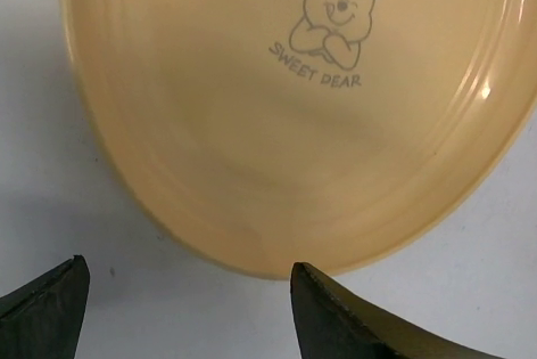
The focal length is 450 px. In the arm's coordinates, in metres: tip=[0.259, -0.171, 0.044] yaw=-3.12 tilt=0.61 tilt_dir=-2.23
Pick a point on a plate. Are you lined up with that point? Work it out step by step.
Plate: pixel (296, 99)
Where the gripper would land if lowered vertically: (156, 226)
Error right in the picture ≈ 0.058 m
Error up in the picture ≈ 0.048 m
Picture right, in the arm's axes = (cos(yaw), sin(yaw)) = (cos(-3.12), sin(-3.12)) = (-1.000, -0.022)
Picture up, in the arm's axes = (-sin(yaw), cos(yaw)) = (0.022, -1.000)
Move = error right · picture right + error up · picture up = 0.058 · (-1.000, -0.022) + 0.048 · (0.022, -1.000) = (-0.057, -0.049) m
Goal = tip + move = (0.259, -0.171) + (-0.057, -0.049) = (0.202, -0.220) m
Length of the move = √((-0.057)² + (-0.049)²) = 0.075 m
Lined up (within 0.02 m)? 0.075 ≥ 0.02, so no
